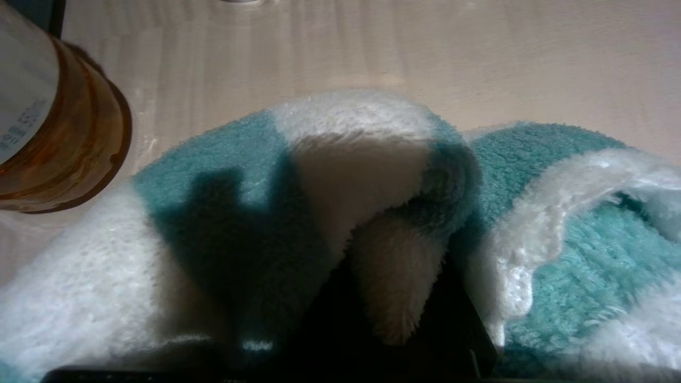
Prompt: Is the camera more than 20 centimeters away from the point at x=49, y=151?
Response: nope

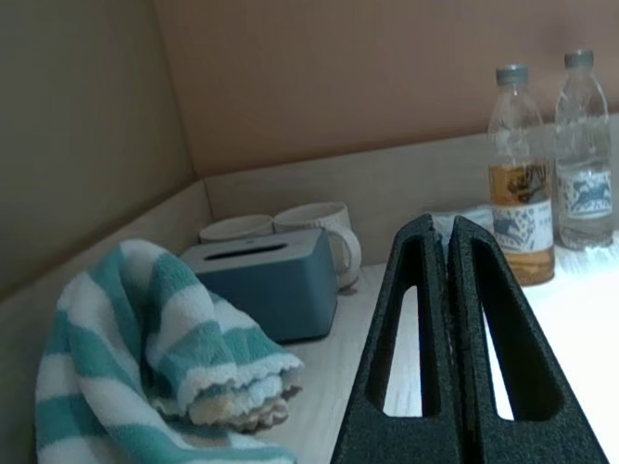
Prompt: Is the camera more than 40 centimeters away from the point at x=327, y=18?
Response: yep

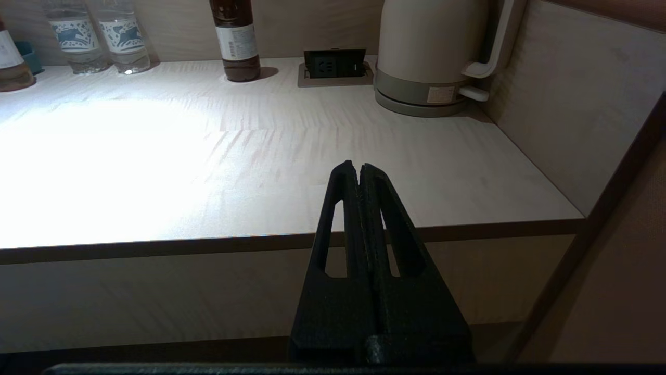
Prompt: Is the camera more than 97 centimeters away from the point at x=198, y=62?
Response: nope

